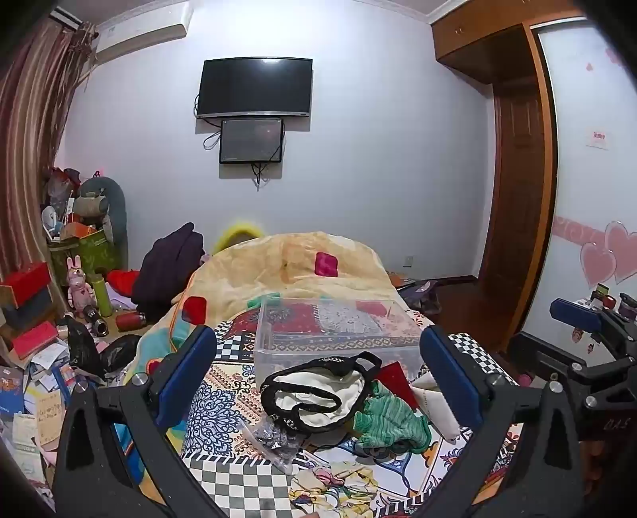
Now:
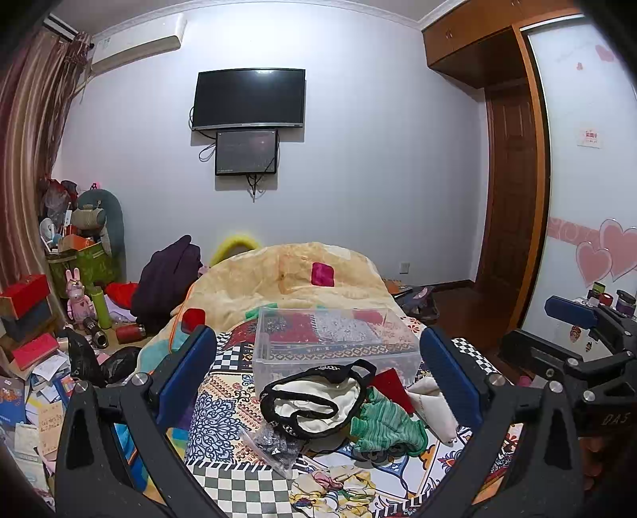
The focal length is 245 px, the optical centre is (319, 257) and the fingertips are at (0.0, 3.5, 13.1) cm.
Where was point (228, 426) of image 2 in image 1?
[227, 418]
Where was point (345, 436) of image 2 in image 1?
[347, 431]
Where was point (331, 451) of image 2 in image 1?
[333, 446]
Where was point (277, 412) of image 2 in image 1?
[278, 404]
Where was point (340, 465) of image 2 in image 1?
[342, 461]
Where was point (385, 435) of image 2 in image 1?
[388, 431]
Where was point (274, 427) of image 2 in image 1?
[274, 420]
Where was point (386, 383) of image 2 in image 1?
[390, 376]
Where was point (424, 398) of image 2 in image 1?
[428, 393]
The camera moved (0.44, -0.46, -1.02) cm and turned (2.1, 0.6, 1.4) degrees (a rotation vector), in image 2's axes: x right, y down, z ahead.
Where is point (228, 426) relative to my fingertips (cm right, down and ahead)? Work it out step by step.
Same point in image 1: (227, 418)
Lens distortion: too large to triangulate
Estimated depth ≈ 24.4 cm
Right of the camera ≈ -11.7 cm
Down from the camera ≈ 21.8 cm
Offset = (right, down, depth) - fingertips = (-11.7, 21.8, 24.4) - (0.0, 3.5, 13.1) = (-11.7, 18.3, 11.3) cm
Would the fingertips close on that exact spot? no
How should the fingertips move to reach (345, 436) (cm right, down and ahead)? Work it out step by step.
Same point in image 1: (347, 431)
Lens distortion: too large to triangulate
Estimated depth ≈ 24.8 cm
Right of the camera ≈ 3.3 cm
Down from the camera ≈ 22.7 cm
Offset = (right, down, depth) - fingertips = (3.3, 22.7, 24.8) - (0.0, 3.5, 13.1) = (3.3, 19.2, 11.7) cm
Would the fingertips close on that exact spot? no
